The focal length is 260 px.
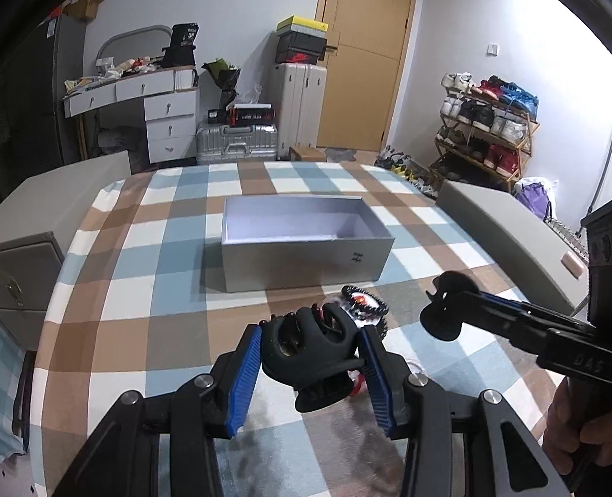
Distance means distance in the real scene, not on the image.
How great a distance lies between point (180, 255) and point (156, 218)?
114 mm

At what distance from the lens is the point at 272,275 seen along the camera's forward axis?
10.30 inches

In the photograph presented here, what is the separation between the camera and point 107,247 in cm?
29.2

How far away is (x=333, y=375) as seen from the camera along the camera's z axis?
94 mm

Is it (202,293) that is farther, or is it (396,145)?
(396,145)

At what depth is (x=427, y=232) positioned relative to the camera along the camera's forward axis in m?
0.424

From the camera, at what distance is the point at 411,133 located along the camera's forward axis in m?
2.105

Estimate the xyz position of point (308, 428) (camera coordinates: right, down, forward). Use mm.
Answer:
(1, 136, 162)

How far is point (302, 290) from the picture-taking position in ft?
0.916

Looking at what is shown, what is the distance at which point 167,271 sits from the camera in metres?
0.274

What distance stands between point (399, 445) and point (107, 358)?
268 millimetres

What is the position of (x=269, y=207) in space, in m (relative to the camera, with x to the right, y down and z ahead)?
(-0.045, -0.051, 0.318)

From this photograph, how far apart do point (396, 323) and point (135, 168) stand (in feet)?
6.116

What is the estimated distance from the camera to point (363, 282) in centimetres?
30.2

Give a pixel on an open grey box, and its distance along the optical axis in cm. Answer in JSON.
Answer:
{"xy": [305, 249], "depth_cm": 25.1}

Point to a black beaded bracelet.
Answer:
(364, 302)

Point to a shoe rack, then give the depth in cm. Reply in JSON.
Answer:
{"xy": [486, 123], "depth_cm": 109.0}

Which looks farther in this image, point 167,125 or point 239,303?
point 167,125

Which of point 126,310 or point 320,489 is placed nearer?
point 320,489

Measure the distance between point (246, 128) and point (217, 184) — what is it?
102.2 centimetres
